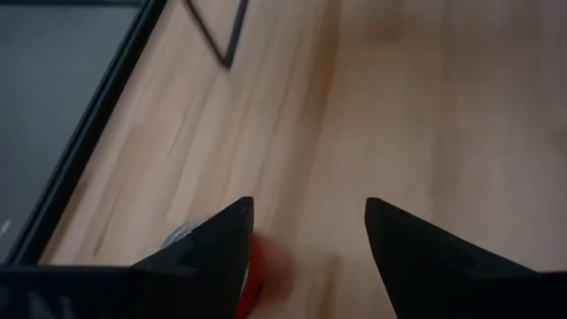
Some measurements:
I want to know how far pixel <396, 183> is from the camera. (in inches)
roughly 10.5 inches
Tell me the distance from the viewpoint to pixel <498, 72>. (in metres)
roughly 0.286 metres
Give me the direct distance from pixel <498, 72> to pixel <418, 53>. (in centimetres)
roughly 7.9 centimetres
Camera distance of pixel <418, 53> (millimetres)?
roughly 312 millimetres
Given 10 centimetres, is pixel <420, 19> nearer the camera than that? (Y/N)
N
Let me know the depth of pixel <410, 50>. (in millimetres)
roughly 315 millimetres
